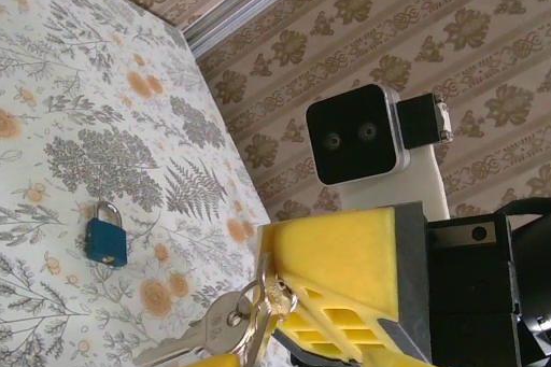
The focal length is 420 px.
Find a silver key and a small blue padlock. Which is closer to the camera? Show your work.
Silver key: at (221, 333), depth ≈ 11.6 cm
Small blue padlock: at (106, 238), depth ≈ 37.2 cm
Comparison: 11.6 < 37.2
Closer to the camera: silver key
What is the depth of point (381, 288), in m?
0.116
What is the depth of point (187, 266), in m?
0.478
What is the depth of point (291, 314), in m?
0.128
